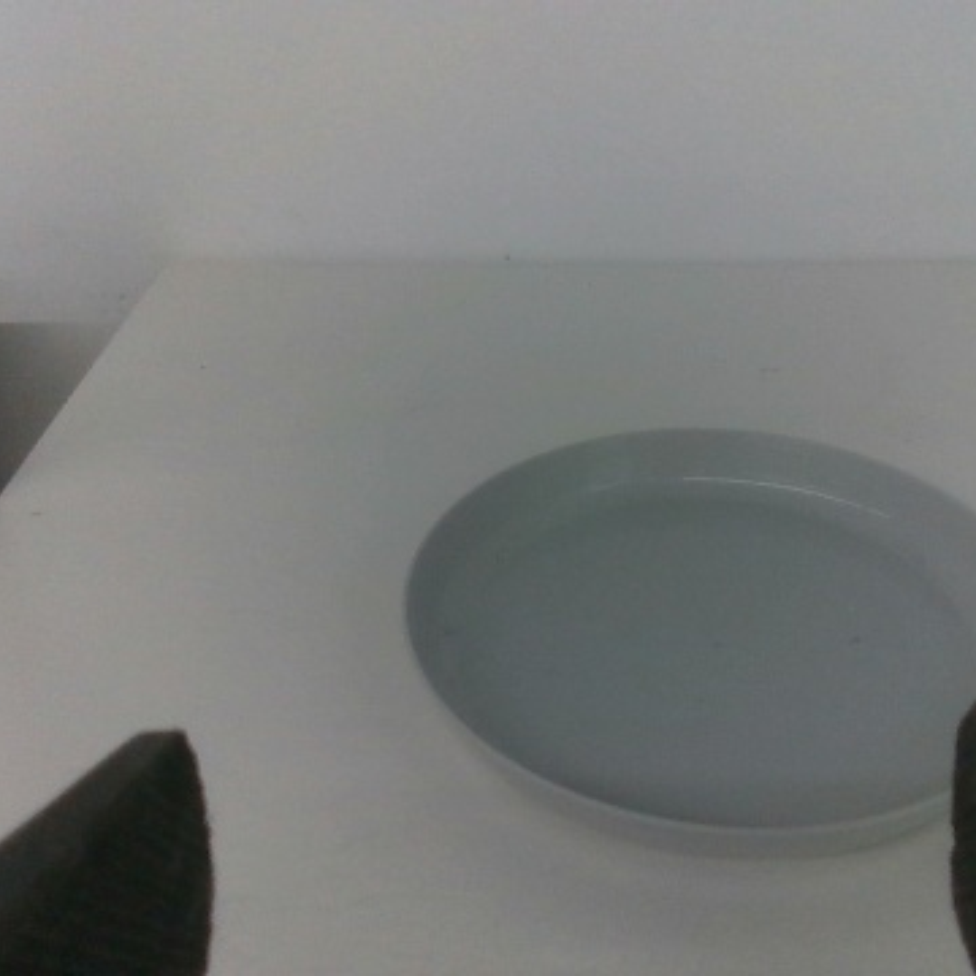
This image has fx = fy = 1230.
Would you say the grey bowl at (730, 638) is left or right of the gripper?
Right!

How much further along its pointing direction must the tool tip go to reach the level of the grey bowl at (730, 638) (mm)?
That'd be 233 millimeters.

